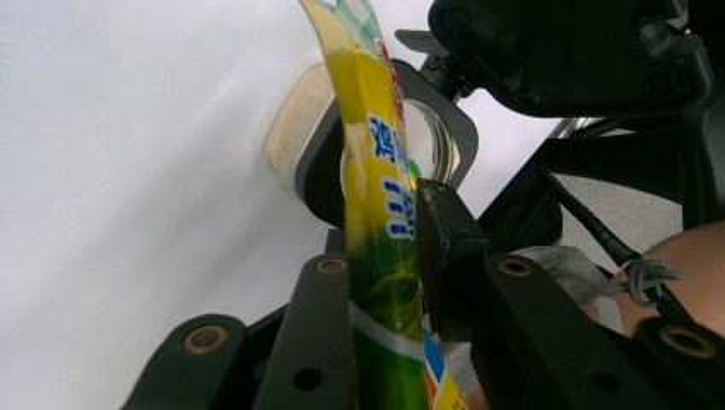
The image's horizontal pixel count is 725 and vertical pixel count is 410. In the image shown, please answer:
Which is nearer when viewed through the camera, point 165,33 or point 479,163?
point 165,33

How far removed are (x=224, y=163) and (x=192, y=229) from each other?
0.044 m

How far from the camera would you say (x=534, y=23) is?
118 mm

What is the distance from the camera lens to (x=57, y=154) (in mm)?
176

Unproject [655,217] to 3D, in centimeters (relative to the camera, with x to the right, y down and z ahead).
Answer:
(111.5, 4.8, 140.0)

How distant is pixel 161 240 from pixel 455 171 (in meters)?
0.166

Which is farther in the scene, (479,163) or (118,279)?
(479,163)

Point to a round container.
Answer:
[294, 140]

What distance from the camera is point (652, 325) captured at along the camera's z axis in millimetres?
61

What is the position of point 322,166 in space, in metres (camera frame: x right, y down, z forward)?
(-0.016, -0.015, 0.149)

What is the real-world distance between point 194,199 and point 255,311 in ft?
0.296

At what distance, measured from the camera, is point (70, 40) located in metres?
0.164

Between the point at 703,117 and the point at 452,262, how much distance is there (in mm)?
333

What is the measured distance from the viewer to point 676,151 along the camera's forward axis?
0.349 meters

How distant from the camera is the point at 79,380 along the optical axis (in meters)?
0.217

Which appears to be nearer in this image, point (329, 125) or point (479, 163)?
point (329, 125)

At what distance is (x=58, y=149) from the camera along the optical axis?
175mm

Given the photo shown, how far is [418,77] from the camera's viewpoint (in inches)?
6.03
